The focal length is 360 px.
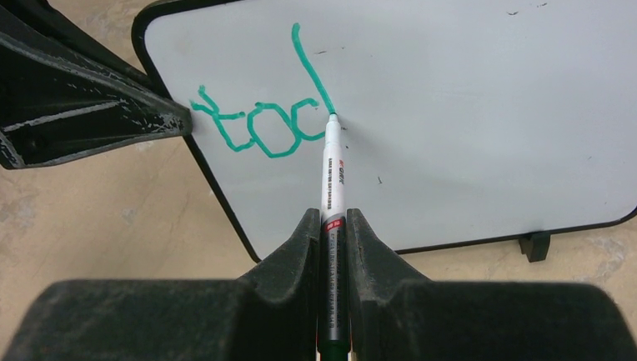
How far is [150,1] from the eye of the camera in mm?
398

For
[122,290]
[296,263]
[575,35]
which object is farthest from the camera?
[575,35]

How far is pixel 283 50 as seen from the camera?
0.575 feet

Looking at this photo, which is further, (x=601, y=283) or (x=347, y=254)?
(x=601, y=283)

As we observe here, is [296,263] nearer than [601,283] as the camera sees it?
Yes

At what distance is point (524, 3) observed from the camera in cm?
15.8

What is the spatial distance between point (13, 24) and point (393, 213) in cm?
22.1

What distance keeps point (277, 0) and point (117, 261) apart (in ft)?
0.96

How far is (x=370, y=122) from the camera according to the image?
0.667 feet

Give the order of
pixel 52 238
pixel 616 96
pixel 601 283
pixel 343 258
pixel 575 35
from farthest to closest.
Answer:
pixel 52 238 → pixel 601 283 → pixel 616 96 → pixel 575 35 → pixel 343 258

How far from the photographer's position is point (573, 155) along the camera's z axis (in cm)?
21.8

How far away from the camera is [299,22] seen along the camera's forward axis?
166mm

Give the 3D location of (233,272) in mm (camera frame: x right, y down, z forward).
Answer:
(-76, 82, 328)

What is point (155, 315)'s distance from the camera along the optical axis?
0.03 metres

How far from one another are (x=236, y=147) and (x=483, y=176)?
15.7 centimetres

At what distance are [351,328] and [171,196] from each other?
11.59 inches

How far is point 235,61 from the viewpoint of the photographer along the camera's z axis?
17.9 centimetres

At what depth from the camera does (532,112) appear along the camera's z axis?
197mm

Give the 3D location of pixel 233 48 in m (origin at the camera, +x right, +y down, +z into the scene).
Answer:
(-0.041, -0.063, 0.175)

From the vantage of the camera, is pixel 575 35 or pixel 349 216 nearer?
pixel 349 216

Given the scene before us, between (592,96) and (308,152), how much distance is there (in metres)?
0.16

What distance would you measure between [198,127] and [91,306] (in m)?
0.18

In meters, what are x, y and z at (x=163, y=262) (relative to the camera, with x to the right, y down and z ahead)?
(-0.142, 0.075, 0.339)
